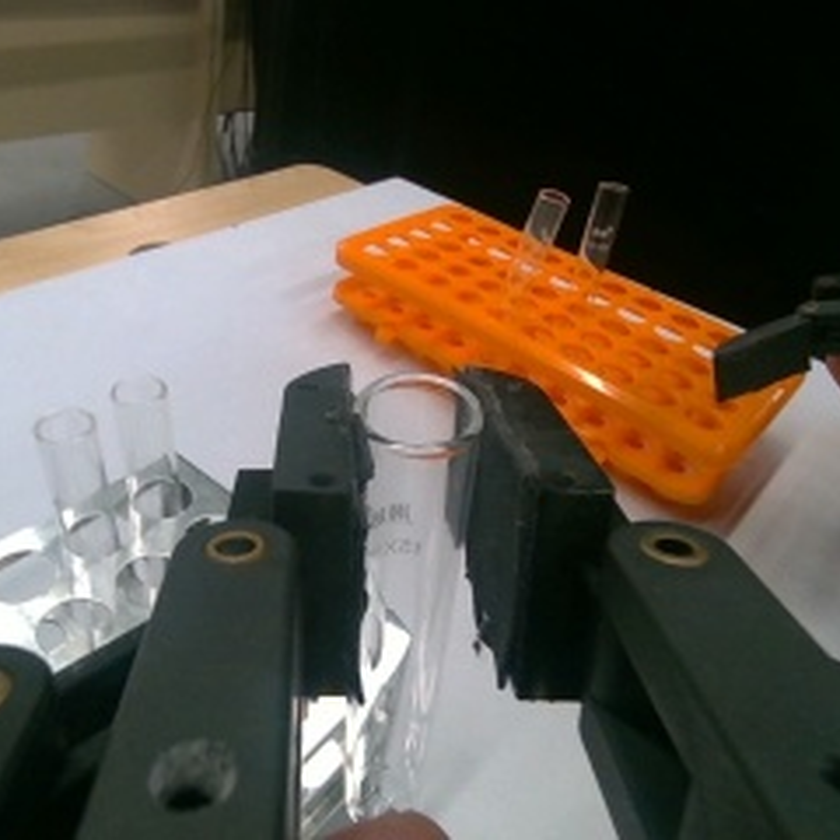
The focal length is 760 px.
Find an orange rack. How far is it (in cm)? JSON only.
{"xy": [614, 344], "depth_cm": 39.1}
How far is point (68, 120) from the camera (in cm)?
164.0
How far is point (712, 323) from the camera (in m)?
0.424
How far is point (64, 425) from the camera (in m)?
0.190
